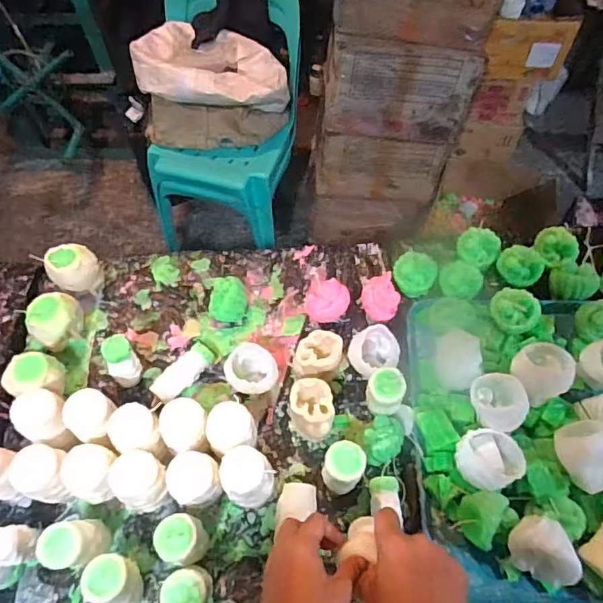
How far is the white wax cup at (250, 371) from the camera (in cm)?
76.9
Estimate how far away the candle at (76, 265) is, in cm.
84.1
